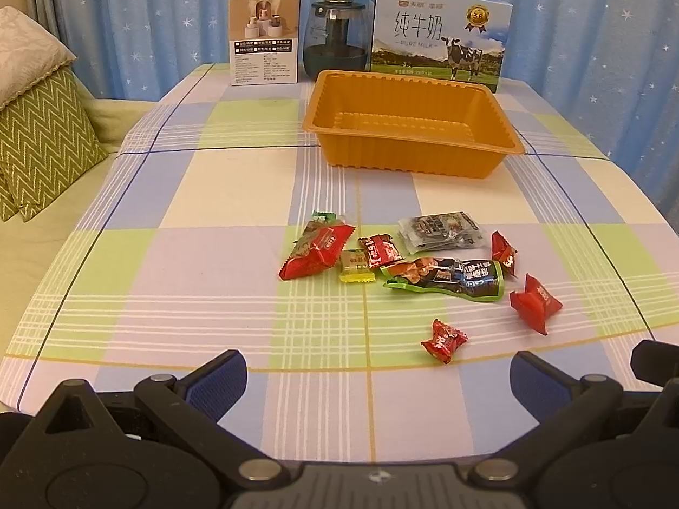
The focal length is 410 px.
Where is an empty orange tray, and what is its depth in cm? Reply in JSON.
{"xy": [411, 153], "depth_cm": 48.2}
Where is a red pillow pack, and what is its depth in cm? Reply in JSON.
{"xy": [535, 302], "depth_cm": 32.5}
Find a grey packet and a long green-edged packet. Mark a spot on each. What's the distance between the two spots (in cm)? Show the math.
Grey packet: at (441, 232), depth ≈ 39.8 cm
Long green-edged packet: at (445, 277), depth ≈ 35.7 cm
Offset in the image plane ≈ 4.3 cm
Depth offset = 39.8 − 35.7 = 4.1 cm
Total distance = √(offset in the image plane² + depth offset²) = √(4.3² + 4.1²) = 5.9 cm
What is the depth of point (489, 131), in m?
0.557
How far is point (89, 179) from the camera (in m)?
0.991
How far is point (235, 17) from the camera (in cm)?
61.5
